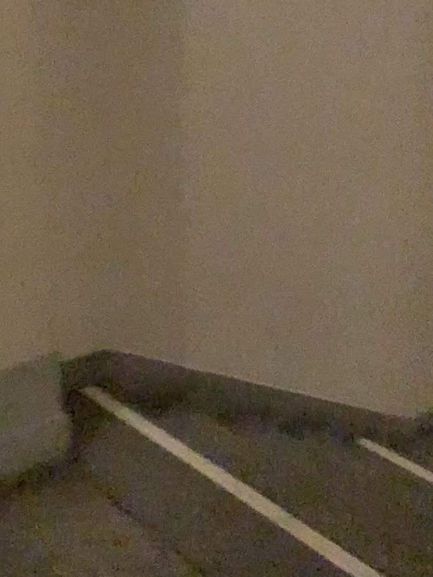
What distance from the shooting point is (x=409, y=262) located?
4.10 metres

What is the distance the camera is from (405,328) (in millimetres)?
4197

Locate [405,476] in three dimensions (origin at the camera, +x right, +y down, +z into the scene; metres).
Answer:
(0.64, 0.63, 3.56)

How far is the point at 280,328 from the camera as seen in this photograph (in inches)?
146

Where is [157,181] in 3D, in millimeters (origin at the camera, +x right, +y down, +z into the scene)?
(-183, -334, 3157)

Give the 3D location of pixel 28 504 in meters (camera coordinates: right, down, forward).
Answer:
(-0.47, 0.54, 2.56)

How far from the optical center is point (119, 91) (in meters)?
2.96

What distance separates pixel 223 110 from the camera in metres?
3.25

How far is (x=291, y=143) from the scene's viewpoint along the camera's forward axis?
3481 millimetres

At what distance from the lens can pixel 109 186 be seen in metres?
3.05

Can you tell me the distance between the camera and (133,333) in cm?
328

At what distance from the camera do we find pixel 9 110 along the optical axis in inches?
91.3
